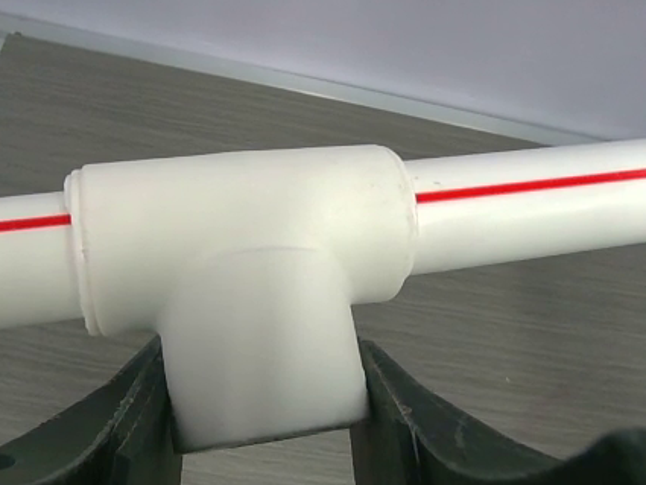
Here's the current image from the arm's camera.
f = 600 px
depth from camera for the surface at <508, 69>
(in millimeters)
626 mm.

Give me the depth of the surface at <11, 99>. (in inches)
22.2 in.

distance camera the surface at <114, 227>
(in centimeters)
10.9 cm.

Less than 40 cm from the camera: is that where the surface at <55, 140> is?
No.

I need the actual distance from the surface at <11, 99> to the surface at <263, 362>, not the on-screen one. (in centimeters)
56.5 cm.

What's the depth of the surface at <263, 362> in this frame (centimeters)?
10.7 cm.

